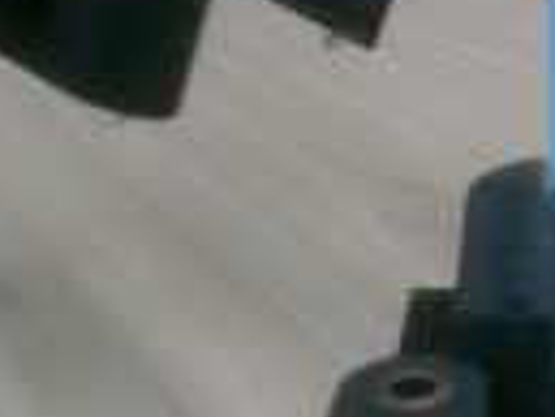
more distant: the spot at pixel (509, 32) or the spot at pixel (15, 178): The spot at pixel (509, 32).
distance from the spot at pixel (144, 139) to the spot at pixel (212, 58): 7.2 cm.
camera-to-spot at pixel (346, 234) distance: 32.0 cm.
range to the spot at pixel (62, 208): 35.3 cm.
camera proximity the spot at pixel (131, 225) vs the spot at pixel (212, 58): The spot at pixel (131, 225).
